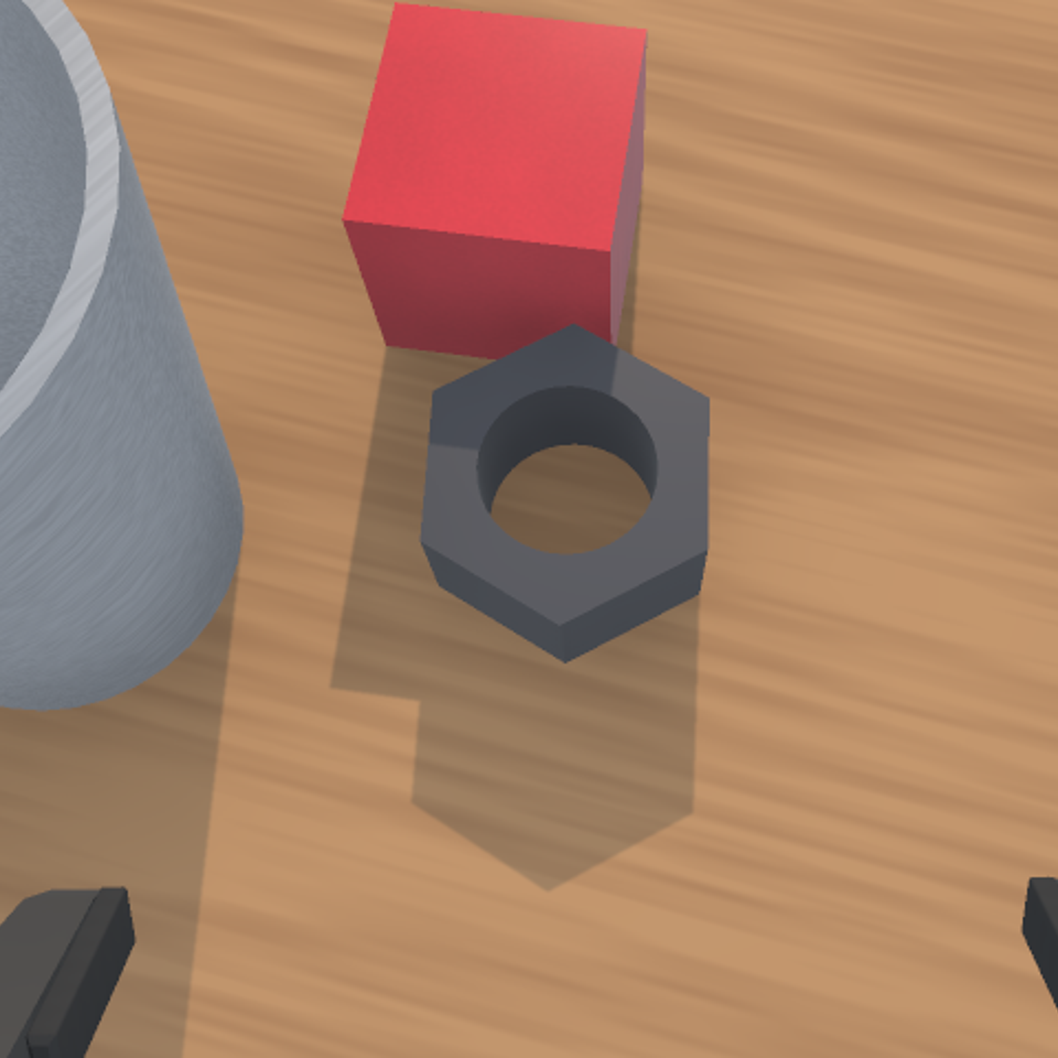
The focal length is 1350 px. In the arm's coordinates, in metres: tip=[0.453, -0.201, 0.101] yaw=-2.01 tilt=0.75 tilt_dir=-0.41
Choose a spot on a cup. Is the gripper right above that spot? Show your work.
Cup: pixel (98, 417)
Spot straight below the gripper: (596, 953)
Error right in the image ≈ -0.045 m
Error up in the image ≈ 0.047 m
Image right, in the arm's axes = (cos(yaw), sin(yaw)) = (cos(-2.01), sin(-2.01)) = (-0.425, -0.905)
Image up, in the arm's axes = (-sin(yaw), cos(yaw)) = (0.905, -0.425)
Move = error right · image right + error up · image up = -0.045 · (-0.425, -0.905) + 0.047 · (0.905, -0.425) = (0.062, 0.021) m
Goal = tip + move = (0.453, -0.201) + (0.062, 0.021) = (0.515, -0.180) m
Length of the move = √(0.062² + 0.021²) = 0.065 m
Lined up (within 0.02 m)? 0.065 ≥ 0.02, so no
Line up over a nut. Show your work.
Nut: pixel (538, 417)
Spot straight below the gripper: (596, 953)
Error right in the image ≈ -0.007 m
Error up in the image ≈ 0.074 m
Image right, in the arm's axes = (cos(yaw), sin(yaw)) = (cos(-2.01), sin(-2.01)) = (-0.425, -0.905)
Image up, in the arm's axes = (-sin(yaw), cos(yaw)) = (0.905, -0.425)
Move = error right · image right + error up · image up = -0.007 · (-0.425, -0.905) + 0.074 · (0.905, -0.425) = (0.070, -0.025) m
Goal = tip + move = (0.453, -0.201) + (0.070, -0.025) = (0.523, -0.226) m
Length of the move = √(0.070² + (-0.025)²) = 0.074 m
Lined up already (within 0.02 m)? 0.074 ≥ 0.02, so no
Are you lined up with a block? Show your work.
Block: pixel (499, 179)
Spot straight below the gripper: (596, 953)
Error right in the image ≈ -0.011 m
Error up in the image ≈ 0.098 m
Image right, in the arm's axes = (cos(yaw), sin(yaw)) = (cos(-2.01), sin(-2.01)) = (-0.425, -0.905)
Image up, in the arm's axes = (-sin(yaw), cos(yaw)) = (0.905, -0.425)
Move = error right · image right + error up · image up = -0.011 · (-0.425, -0.905) + 0.098 · (0.905, -0.425) = (0.093, -0.032) m
Goal = tip + move = (0.453, -0.201) + (0.093, -0.032) = (0.546, -0.233) m
Length of the move = √(0.093² + (-0.032)²) = 0.098 m
Lined up (within 0.02 m)? 0.098 ≥ 0.02, so no
